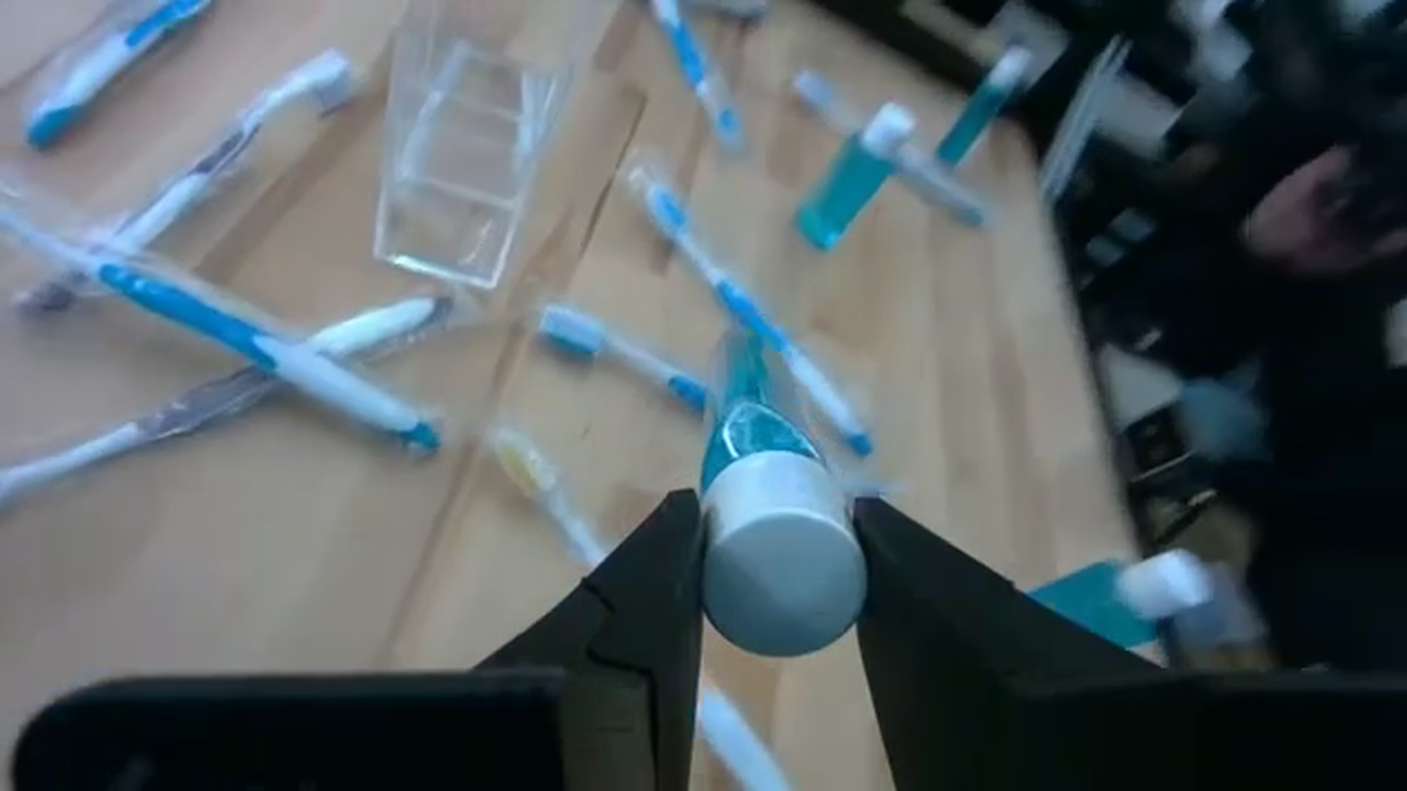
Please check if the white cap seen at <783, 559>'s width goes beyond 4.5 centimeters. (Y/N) N
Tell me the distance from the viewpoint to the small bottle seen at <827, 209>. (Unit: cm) 38.5
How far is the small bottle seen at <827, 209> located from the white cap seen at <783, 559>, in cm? 32.4
